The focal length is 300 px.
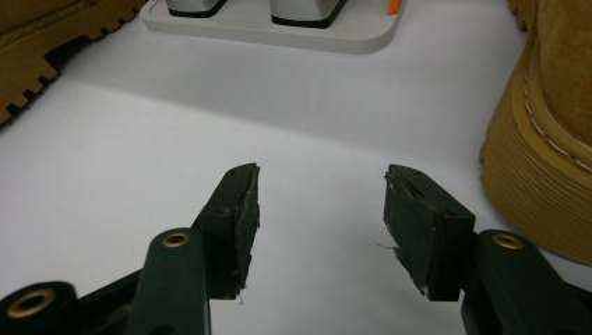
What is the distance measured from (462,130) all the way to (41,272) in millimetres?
251

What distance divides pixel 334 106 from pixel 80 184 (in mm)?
177

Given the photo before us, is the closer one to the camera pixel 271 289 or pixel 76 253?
pixel 271 289

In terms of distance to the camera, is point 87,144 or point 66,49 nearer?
point 87,144

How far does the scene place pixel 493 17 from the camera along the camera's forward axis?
209mm

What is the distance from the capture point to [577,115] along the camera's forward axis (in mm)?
98

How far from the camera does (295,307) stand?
13.6 cm

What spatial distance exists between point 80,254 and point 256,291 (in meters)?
0.110

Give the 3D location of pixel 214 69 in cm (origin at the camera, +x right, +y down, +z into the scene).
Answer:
(-6.3, -7.8, 23.8)

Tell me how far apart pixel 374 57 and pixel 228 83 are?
0.107 m

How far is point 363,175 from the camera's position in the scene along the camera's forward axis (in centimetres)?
16.5

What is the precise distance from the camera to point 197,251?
6.5cm

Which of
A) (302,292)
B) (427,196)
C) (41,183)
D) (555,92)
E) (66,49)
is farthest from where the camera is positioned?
(66,49)

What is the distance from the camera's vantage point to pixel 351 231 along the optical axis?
15.0 centimetres

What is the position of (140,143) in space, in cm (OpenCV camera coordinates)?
(-10.8, -1.8, 21.1)

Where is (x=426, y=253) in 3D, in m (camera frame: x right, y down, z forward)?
(0.033, 0.021, 0.076)

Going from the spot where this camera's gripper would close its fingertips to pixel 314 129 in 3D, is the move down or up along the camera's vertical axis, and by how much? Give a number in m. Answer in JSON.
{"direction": "up", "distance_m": 0.032}

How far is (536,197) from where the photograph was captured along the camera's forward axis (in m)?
0.114

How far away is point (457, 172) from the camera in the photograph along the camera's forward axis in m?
0.155

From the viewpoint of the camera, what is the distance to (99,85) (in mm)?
257

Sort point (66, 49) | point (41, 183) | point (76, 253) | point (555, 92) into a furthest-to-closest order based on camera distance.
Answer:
1. point (66, 49)
2. point (41, 183)
3. point (76, 253)
4. point (555, 92)

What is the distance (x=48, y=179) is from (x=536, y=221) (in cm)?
28.4

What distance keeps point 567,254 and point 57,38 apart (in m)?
0.383

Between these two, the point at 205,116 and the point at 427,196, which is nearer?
the point at 427,196

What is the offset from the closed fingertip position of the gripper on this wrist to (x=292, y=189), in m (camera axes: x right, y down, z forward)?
(-0.010, 0.003, 0.056)

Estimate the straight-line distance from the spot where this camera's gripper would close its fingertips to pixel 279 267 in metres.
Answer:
0.055

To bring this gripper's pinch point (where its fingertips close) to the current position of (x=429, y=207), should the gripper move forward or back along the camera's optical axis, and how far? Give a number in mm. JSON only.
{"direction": "back", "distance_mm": 37}
